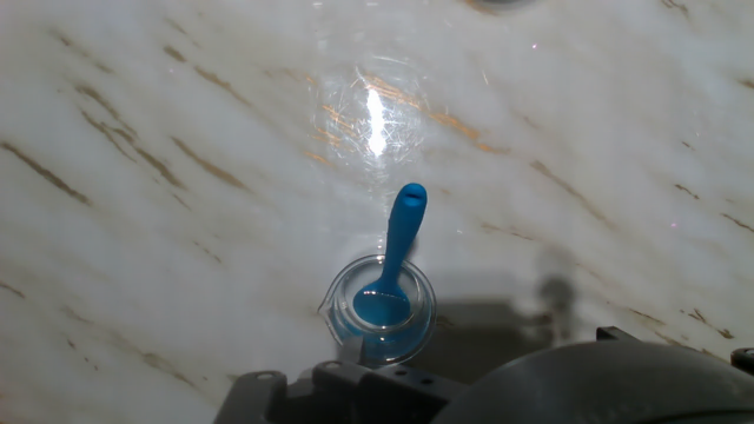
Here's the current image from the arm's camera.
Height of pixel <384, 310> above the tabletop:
24 mm
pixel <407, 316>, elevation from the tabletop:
21 mm
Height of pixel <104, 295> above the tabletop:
0 mm
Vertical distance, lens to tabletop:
423 mm
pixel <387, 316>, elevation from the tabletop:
24 mm
